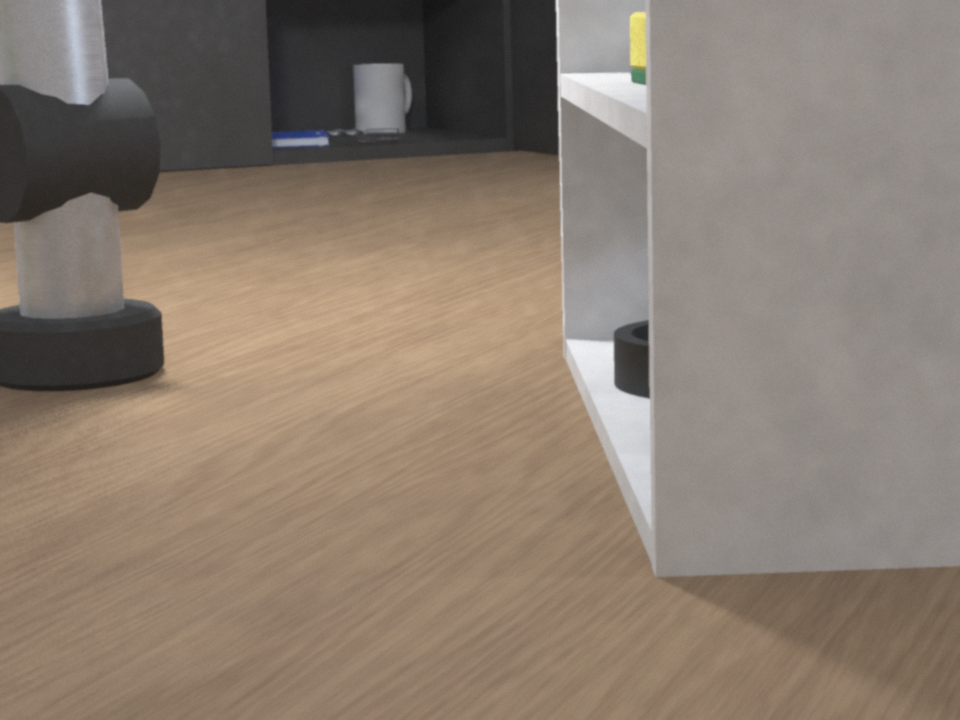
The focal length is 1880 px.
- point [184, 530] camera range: 691 millimetres
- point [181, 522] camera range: 702 millimetres
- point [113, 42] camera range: 2222 millimetres
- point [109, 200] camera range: 971 millimetres
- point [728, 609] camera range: 584 millimetres
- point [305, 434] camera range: 843 millimetres
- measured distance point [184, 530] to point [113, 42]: 1625 millimetres
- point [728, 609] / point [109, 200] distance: 497 millimetres
